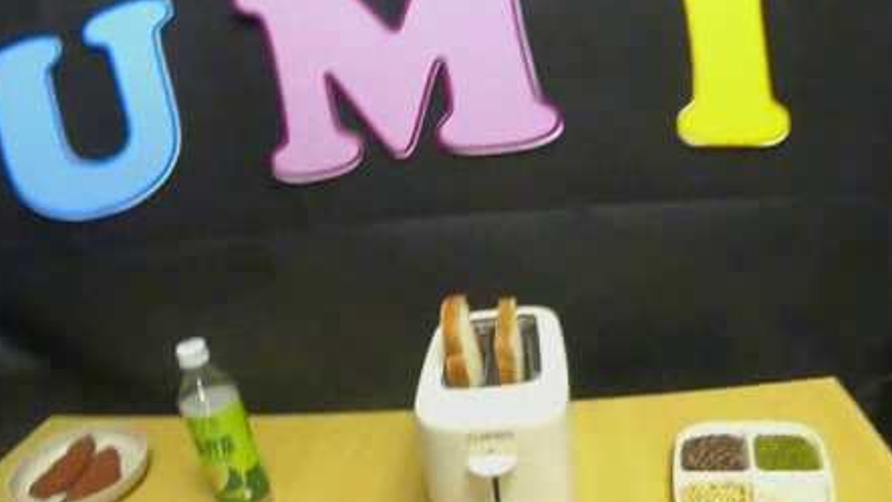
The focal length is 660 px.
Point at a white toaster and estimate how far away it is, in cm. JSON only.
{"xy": [496, 428], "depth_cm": 48.6}
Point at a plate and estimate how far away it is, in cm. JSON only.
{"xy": [121, 438], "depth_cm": 81.6}
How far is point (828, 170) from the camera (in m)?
0.687
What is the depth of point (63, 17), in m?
0.710
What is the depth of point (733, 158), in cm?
70.1
